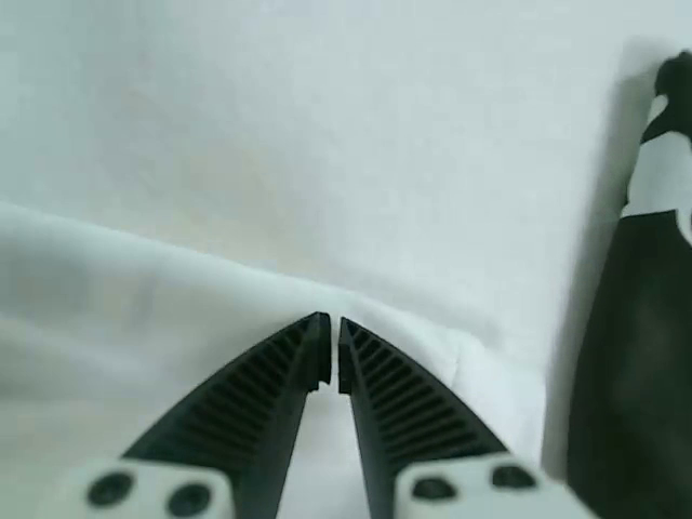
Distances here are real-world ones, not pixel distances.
The straight-line distance between the spot at (x=41, y=217) and the spot at (x=217, y=205) is 0.049 metres.
The range from the camera to the spot at (x=487, y=110) is 0.142 metres.
The distance between the lens and the spot at (x=129, y=369) is 0.140 metres.
The range from the camera to the spot at (x=217, y=205) is 0.140 metres.
The camera depth at the spot at (x=470, y=221) is 0.143 metres.
The vector from the spot at (x=129, y=369) to the spot at (x=487, y=110) has a length of 0.127 metres.
